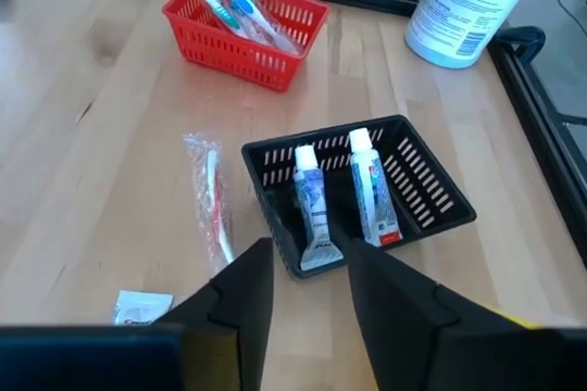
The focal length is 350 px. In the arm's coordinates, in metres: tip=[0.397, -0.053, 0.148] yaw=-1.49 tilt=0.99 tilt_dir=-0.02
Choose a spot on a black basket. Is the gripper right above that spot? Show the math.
Black basket: pixel (431, 197)
Going straight down, the gripper lands at: (263, 356)
Error right in the image ≈ 0.135 m
Error up in the image ≈ 0.121 m
Image right, in the arm's axes = (cos(yaw), sin(yaw)) = (cos(-1.49), sin(-1.49)) = (0.081, -0.997)
Image up, in the arm's axes = (-sin(yaw), cos(yaw)) = (0.997, 0.081)
Move = error right * image right + error up * image up = 0.135 * (0.081, -0.997) + 0.121 * (0.997, 0.081) = (0.132, -0.125) m
New position = tip + move = (0.397, -0.053) + (0.132, -0.125) = (0.529, -0.178) m
Length of the move = sqrt(0.132^2 + (-0.125)^2) = 0.182 m
Lined up (within 0.02 m)? 0.182 >= 0.02, so no
